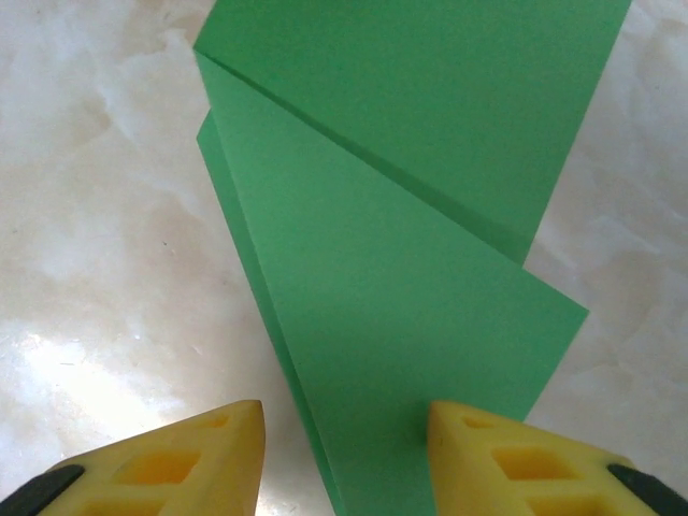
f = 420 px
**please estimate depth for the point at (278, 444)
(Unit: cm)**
11.4 cm

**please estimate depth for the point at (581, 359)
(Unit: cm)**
11.9 cm

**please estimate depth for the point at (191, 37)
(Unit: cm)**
11.7 cm

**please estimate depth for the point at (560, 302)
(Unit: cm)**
11.6 cm

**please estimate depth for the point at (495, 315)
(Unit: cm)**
10.8 cm

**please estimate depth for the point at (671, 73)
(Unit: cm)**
12.4 cm

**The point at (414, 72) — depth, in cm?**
11.1 cm

